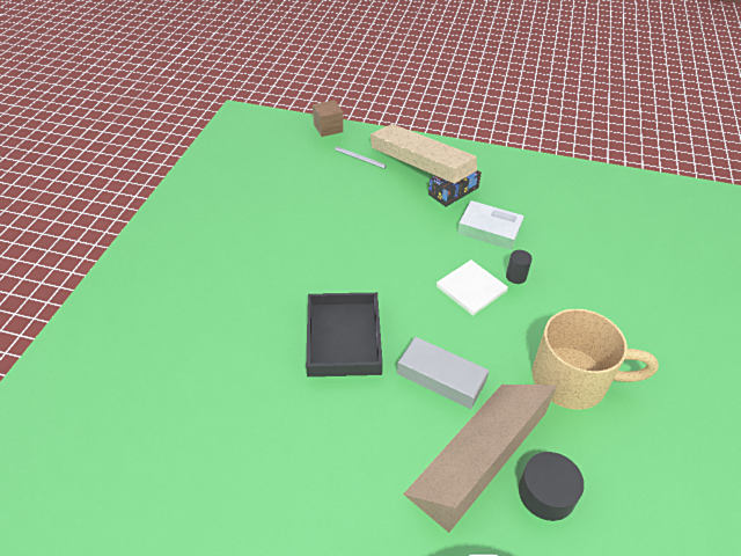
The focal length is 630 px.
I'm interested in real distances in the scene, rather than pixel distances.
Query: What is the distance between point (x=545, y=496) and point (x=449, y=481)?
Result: 77 millimeters.
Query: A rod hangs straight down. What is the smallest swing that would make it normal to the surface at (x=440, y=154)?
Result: 12°.
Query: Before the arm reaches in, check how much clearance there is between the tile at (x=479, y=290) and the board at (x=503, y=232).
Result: 42 millimeters.
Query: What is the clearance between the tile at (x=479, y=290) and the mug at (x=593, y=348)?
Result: 79 millimeters.
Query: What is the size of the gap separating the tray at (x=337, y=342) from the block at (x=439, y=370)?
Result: 14 millimeters.
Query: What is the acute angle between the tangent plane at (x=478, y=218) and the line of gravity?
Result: 90°.
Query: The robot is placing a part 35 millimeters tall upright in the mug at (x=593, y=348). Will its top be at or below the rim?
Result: Yes.
